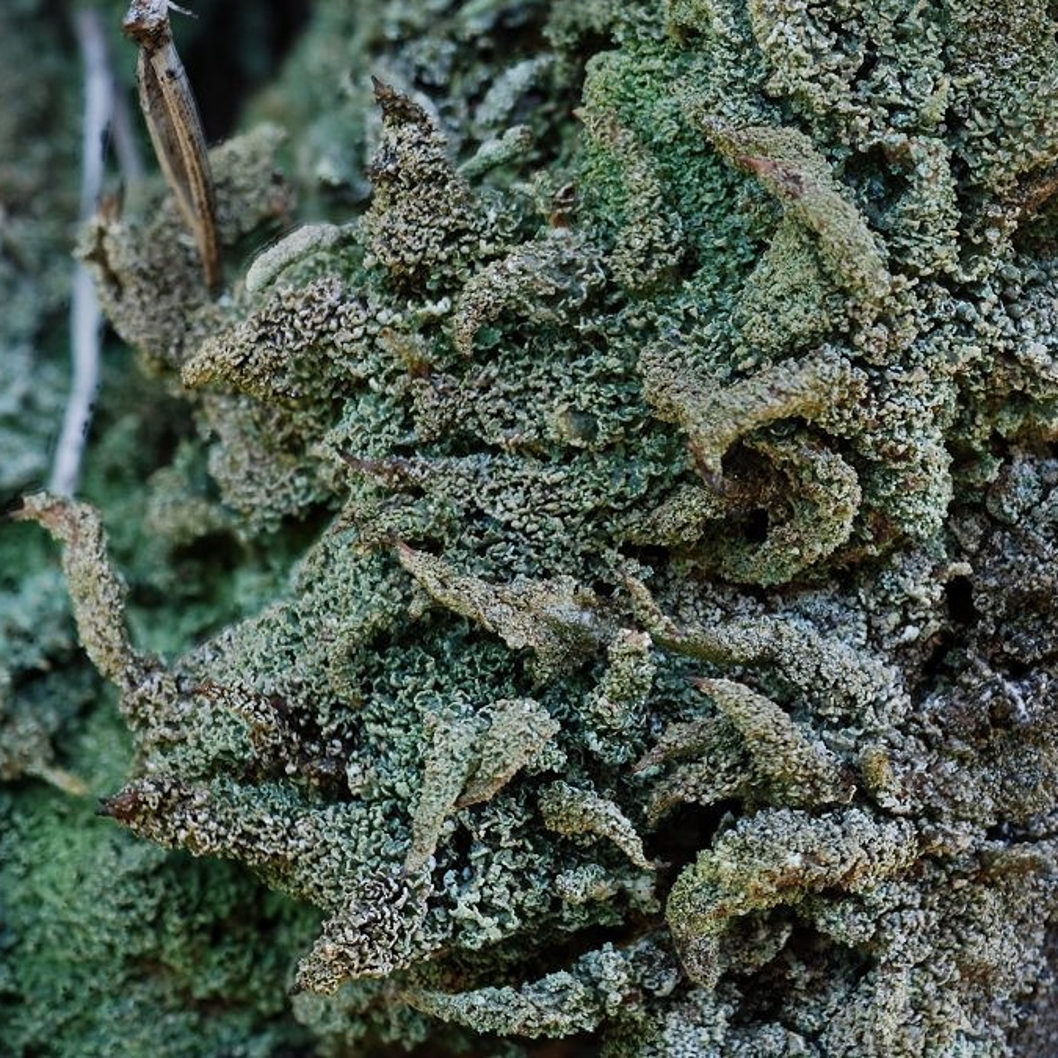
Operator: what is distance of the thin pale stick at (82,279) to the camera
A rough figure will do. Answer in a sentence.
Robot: From where the picture was taken, the thin pale stick at (82,279) is about 0.09 meters away.
